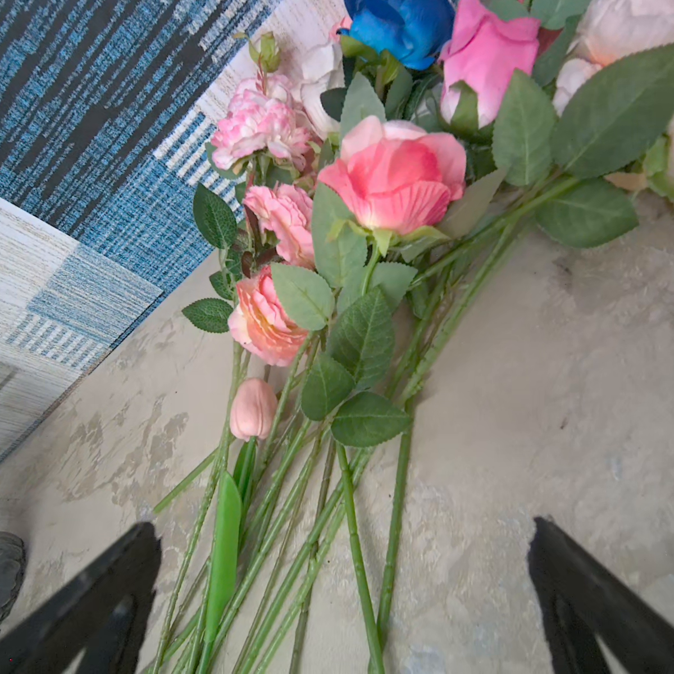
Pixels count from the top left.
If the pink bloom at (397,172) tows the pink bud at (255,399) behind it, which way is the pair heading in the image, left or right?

Right.

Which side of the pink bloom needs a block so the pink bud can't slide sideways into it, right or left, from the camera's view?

Left.

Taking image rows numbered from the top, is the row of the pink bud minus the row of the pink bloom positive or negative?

Positive.

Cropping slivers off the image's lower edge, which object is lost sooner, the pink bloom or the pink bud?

The pink bud.

